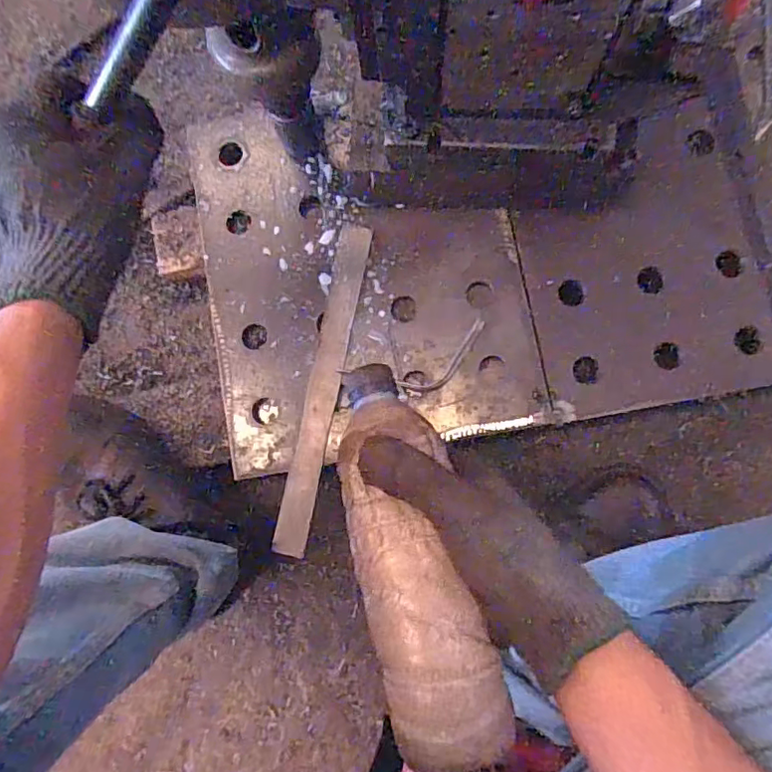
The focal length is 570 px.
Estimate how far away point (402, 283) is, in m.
0.552
